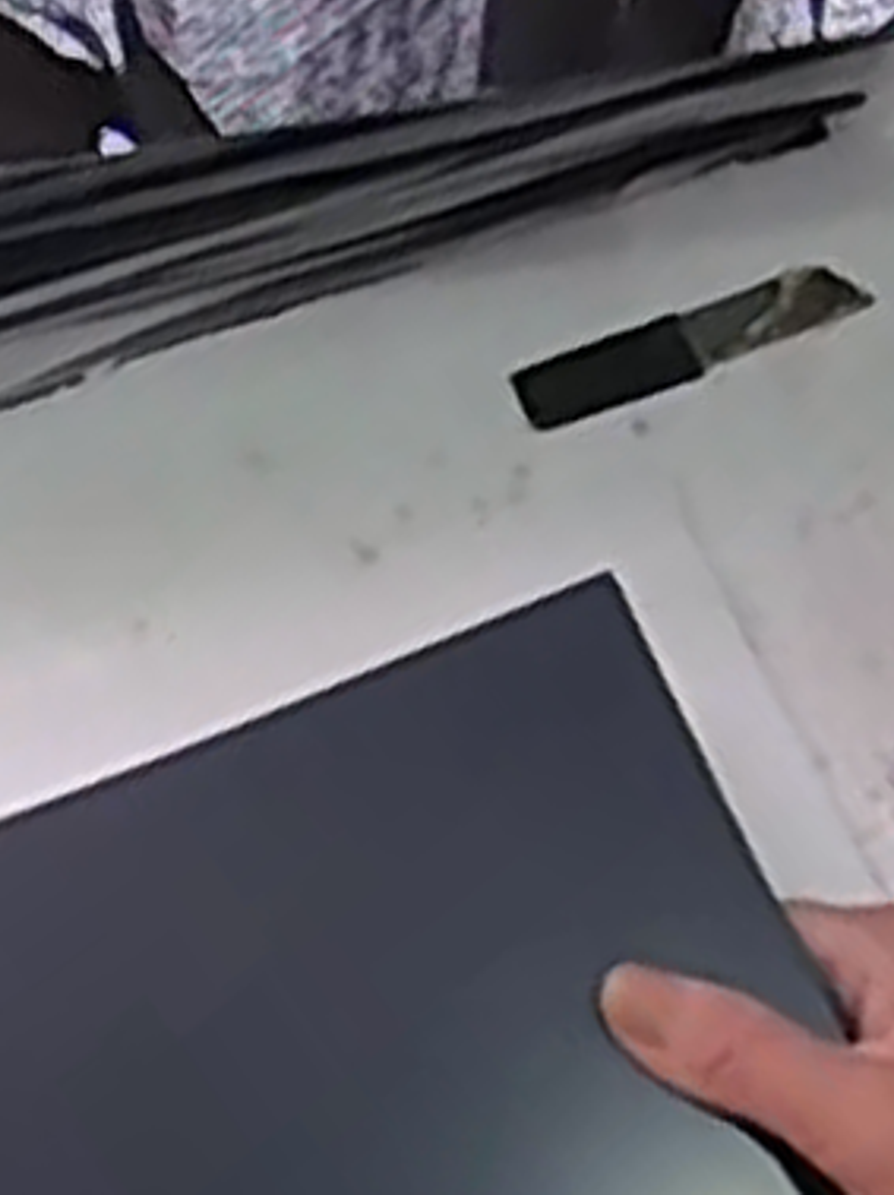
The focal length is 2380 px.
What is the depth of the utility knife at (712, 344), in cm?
66.7
